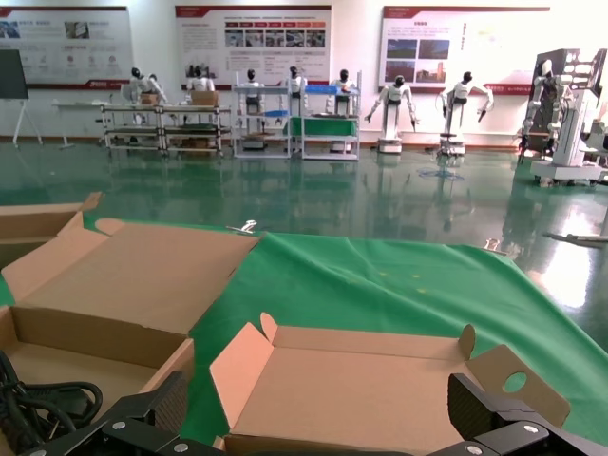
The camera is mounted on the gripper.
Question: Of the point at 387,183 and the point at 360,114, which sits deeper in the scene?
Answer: the point at 360,114

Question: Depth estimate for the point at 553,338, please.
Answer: approximately 0.50m

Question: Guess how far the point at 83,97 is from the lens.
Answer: approximately 5.93m

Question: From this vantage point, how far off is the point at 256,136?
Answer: approximately 5.50m

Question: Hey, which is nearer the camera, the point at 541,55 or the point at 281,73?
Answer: the point at 541,55

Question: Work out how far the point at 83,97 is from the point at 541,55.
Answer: approximately 6.71m

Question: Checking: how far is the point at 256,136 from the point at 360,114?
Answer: approximately 1.56m

